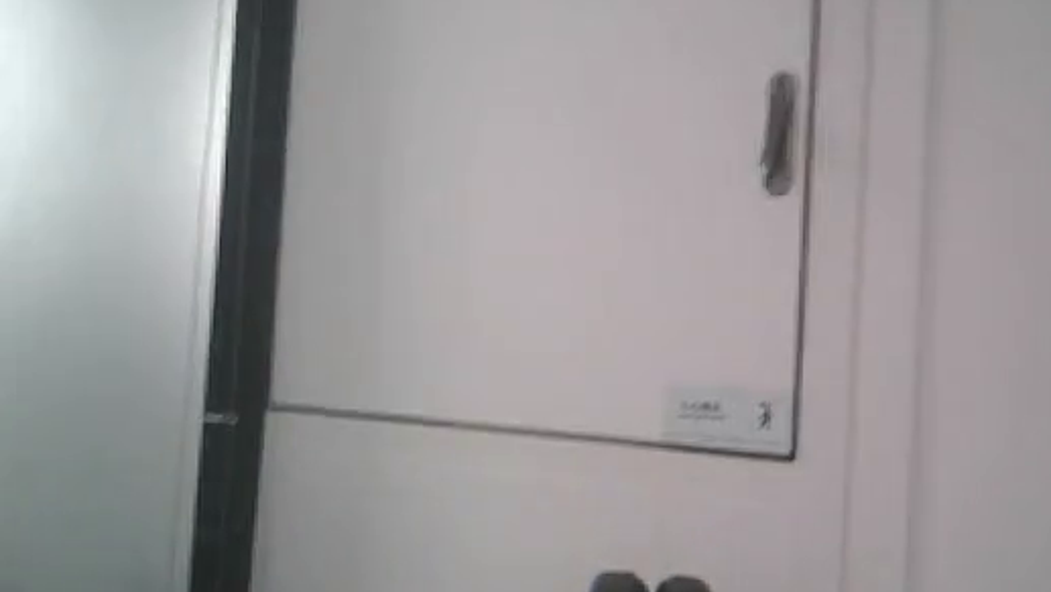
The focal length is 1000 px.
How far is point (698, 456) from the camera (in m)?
1.210
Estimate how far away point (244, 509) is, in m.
1.492
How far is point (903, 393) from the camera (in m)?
1.113
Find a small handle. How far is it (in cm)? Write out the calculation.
Location: (783, 90)
Edges: (776, 196), (780, 72)
Apparent size = √((780 − 776)² + (196 − 72)²) = 124 px
Physical size ≈ 14.4 cm
Distance = focal length × physical size / apparent size = 1000 × 14.4 / 124 = 116.1 cm
